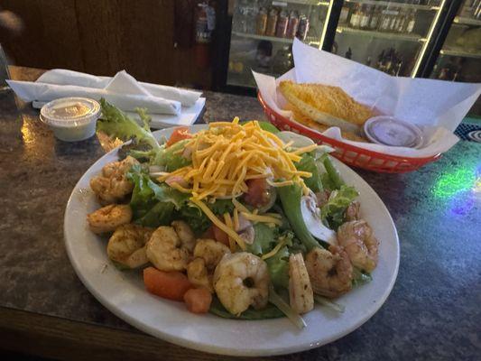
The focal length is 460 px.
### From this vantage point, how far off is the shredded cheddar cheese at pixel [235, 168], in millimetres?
428 mm

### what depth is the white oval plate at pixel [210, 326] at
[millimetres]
357 mm

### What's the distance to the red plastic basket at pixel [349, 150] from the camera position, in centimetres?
54.7 cm

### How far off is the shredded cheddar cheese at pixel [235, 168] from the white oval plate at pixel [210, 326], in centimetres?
14.5 cm

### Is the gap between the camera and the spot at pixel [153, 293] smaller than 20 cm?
No

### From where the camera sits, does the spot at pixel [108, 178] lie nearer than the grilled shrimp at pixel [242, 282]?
No

